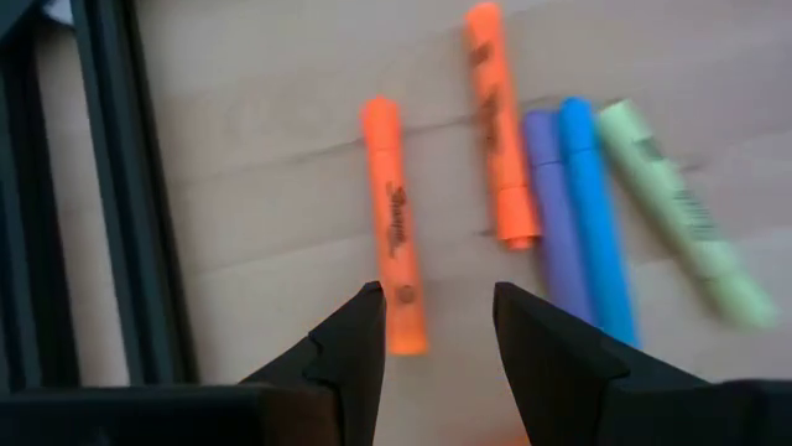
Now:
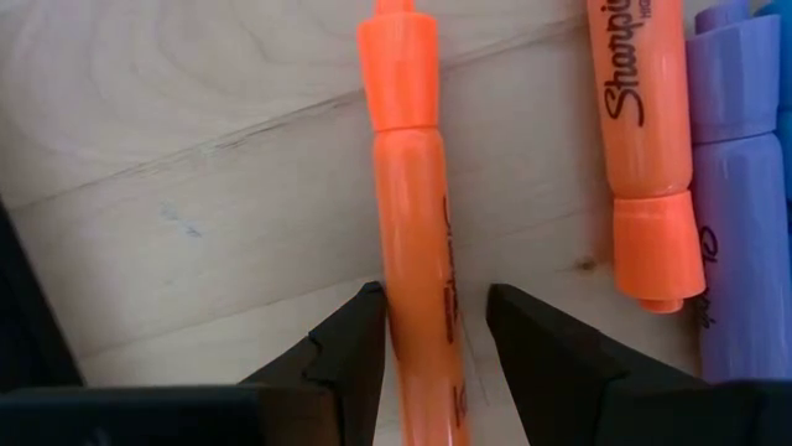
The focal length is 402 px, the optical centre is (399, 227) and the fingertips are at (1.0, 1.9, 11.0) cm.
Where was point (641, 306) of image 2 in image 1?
[510, 245]
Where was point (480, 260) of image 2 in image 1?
[426, 226]
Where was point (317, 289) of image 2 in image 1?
[334, 241]
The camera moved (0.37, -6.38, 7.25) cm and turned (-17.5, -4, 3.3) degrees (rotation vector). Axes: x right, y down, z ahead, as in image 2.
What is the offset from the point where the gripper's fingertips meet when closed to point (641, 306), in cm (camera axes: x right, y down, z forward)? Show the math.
Match in image 1: (510, 245)
Lens distortion: small
Corrected for the turn = (510, 245) rotated by (17.5, 4, -3.3) degrees = (543, 111)
Disparity in y = 111 - 306 = -195 px
Pixels from centre = 111 - 227 = -116 px
Depth = (focal length × move down - pixels from centre × move ahead) / disparity = (402 × (-6.38) - (-116) × 7.25) / (-195) = (-2564.76 - (-841)) / (-195) = -1723.76 / (-195) = 8.8 cm
Right of the camera = (x - centre x) × depth / focal length = (641 - 399) × 8.8 / 402 = 5.3 cm
Down from the camera = (y - centre y) × depth / focal length = (306 - 227) × 8.8 / 402 = 1.7 cm
From the fingertips = (right, down, depth) - fingertips = (5.3, 1.7, 8.8) - (1.0, 1.9, 11.0) = (4.3, -0.2, -2.2) cm
Between the fingers? maybe
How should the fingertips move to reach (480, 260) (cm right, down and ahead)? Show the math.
Match in image 1: (426, 226)
Lens distortion: small
Corrected for the turn = (426, 226) rotated by (17.5, 4, -3.3) degrees = (453, 96)
Disparity in y = 96 - 260 = -164 px
Pixels from centre = 96 - 227 = -131 px
Depth = (focal length × move down - pixels from centre × move ahead) / disparity = (402 × (-6.38) - (-131) × 7.25) / (-164) = (-2564.76 - (-949.75)) / (-164) = -1615.01 / (-164) = 9.8 cm
Right of the camera = (x - centre x) × depth / focal length = (480 - 399) × 9.8 / 402 = 2.0 cm
Down from the camera = (y - centre y) × depth / focal length = (260 - 227) × 9.8 / 402 = 0.8 cm
From the fingertips = (right, down, depth) - fingertips = (2.0, 0.8, 9.8) - (1.0, 1.9, 11.0) = (1.0, -1.1, -1.2) cm
Between the fingers? maybe
